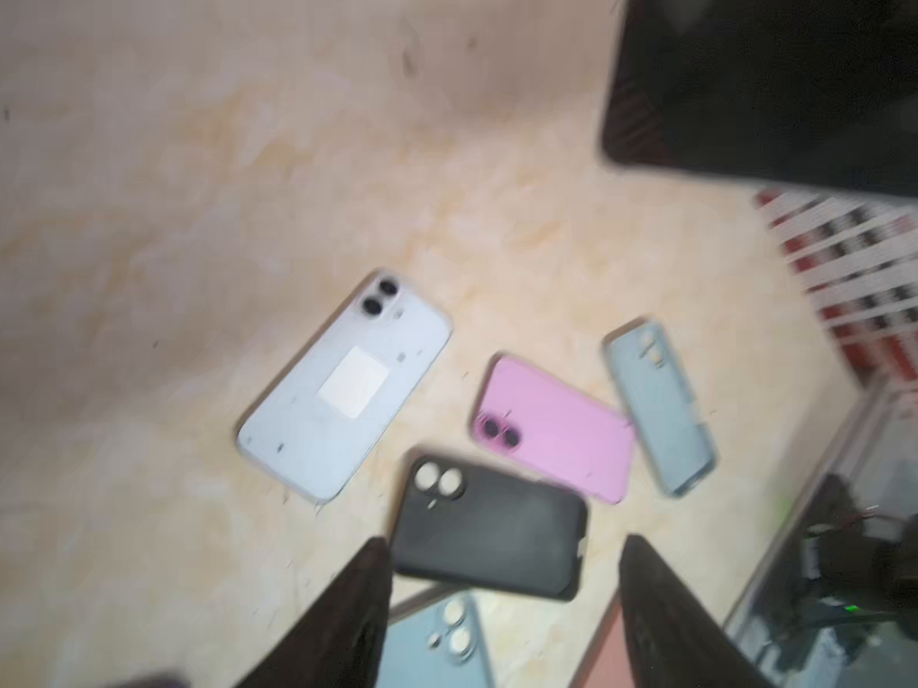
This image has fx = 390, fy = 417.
Question: What forward advance puts the fingertips level with the pale sticker in inches? Just the number.
Answer: 6.6

Question: How far do I need to slide sideways to line up with the black phone case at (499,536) in inches?
Answer: 0.1 left

Question: Along the approach direction, how far is the black phone case past the fingertips in inches? Just the number.
Answer: 5.4

Question: how far left or right do the fingers have to go to be in line with the pale sticker
Give it in inches.
Answer: 4.0 left

